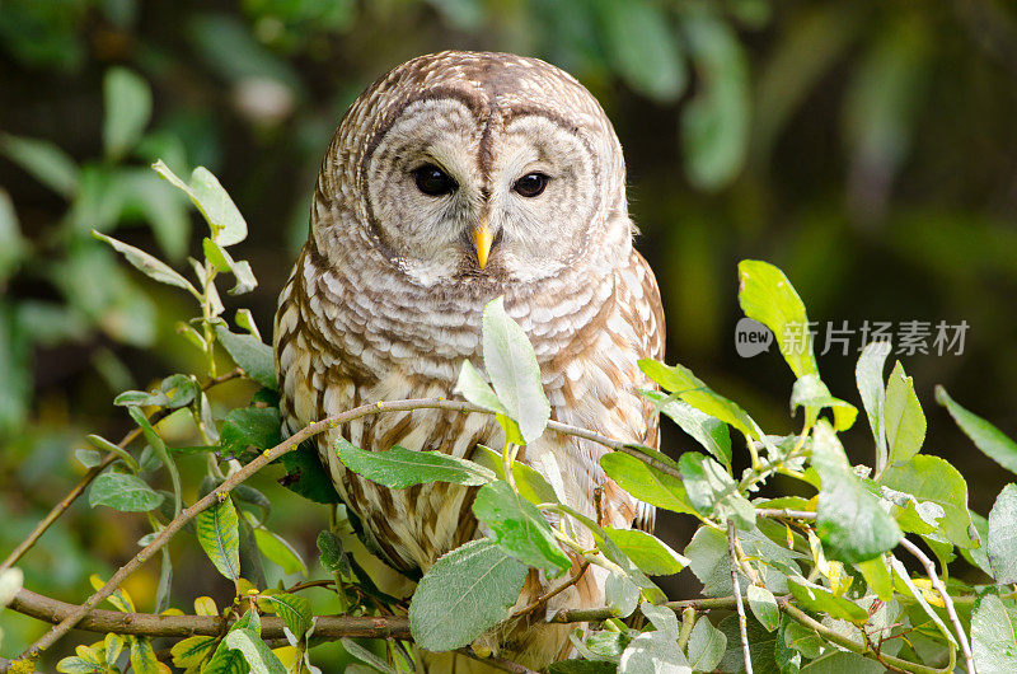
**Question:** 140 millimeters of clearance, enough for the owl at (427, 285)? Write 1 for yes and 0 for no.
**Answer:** 0

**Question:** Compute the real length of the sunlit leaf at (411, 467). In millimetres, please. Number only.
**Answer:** 65

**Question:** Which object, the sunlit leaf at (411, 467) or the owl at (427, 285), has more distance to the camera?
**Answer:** owl

